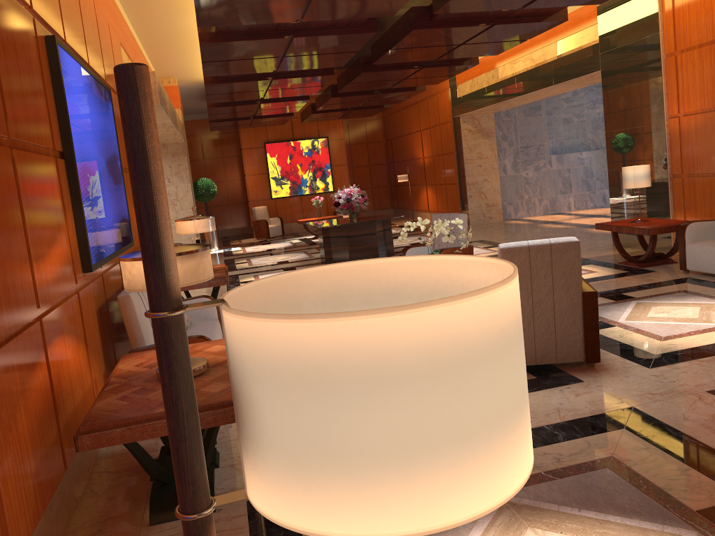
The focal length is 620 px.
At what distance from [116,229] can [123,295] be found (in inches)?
42.5

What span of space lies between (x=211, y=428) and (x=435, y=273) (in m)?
2.57

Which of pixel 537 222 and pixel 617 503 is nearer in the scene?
pixel 617 503

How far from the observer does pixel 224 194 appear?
2096cm

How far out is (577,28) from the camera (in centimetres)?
1010

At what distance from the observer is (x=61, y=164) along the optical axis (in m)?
3.70

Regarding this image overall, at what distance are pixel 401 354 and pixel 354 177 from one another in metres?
21.5

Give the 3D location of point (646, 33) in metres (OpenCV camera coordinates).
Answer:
(3.95, -2.87, 8.45)

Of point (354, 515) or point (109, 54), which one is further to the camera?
point (109, 54)

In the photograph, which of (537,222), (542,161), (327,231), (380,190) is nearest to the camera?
(327,231)

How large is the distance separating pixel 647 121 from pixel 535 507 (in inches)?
290

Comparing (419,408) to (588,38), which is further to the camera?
(588,38)

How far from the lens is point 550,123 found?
16.3 meters

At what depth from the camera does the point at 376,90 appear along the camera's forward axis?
44.7ft

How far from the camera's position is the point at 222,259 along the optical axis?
554 inches

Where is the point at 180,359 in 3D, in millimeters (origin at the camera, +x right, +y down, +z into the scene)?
(-163, 106, 569)

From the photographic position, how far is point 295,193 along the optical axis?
1923 cm

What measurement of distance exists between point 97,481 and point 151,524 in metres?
0.73

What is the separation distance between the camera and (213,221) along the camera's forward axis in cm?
720

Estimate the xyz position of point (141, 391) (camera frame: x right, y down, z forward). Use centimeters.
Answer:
(-107, 73, 307)

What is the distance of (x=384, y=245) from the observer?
11466 millimetres

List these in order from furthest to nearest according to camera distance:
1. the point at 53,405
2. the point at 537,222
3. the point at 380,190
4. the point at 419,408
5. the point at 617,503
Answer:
the point at 380,190 > the point at 537,222 > the point at 53,405 > the point at 617,503 > the point at 419,408

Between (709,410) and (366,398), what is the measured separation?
3727 mm
